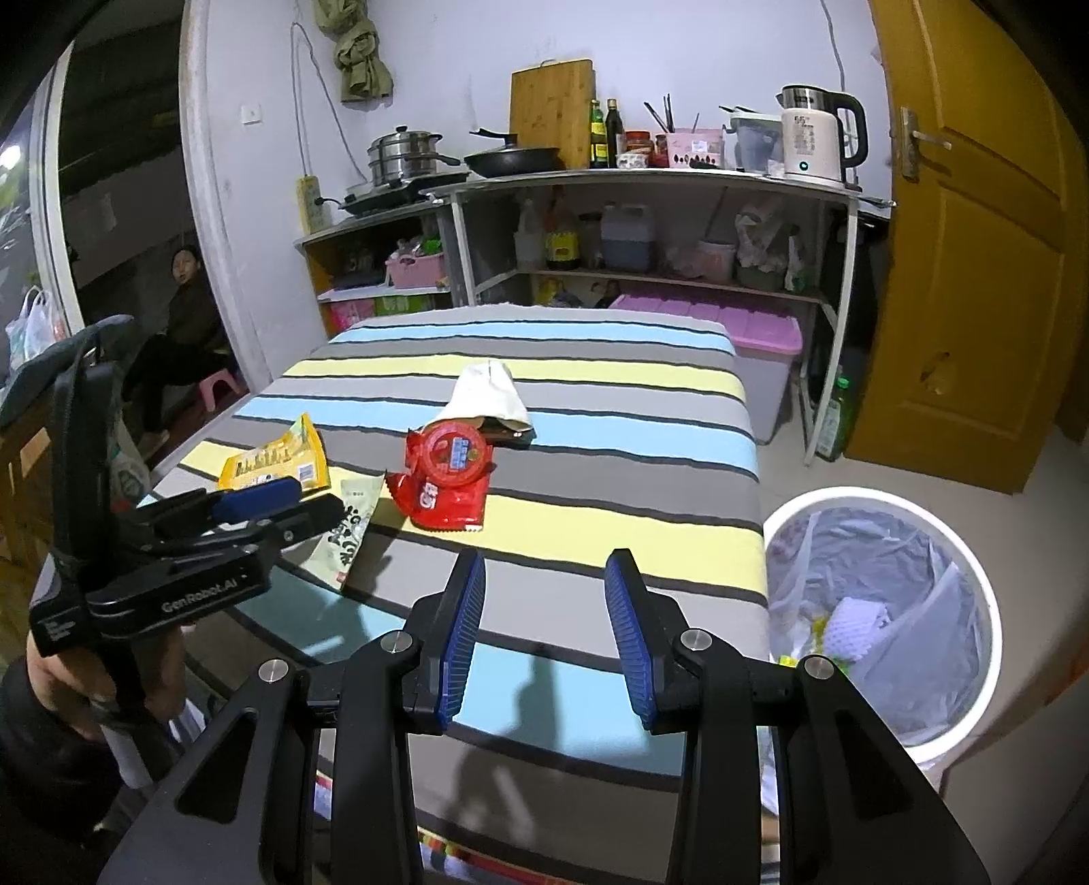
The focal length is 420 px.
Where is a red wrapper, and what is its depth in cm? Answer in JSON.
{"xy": [440, 493], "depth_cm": 28.4}
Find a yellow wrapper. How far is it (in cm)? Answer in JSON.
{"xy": [297, 456], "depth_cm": 33.6}
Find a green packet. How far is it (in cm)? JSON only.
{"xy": [331, 560], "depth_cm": 24.0}
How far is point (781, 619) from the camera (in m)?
0.359
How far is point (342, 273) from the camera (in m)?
1.402
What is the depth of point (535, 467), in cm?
29.9
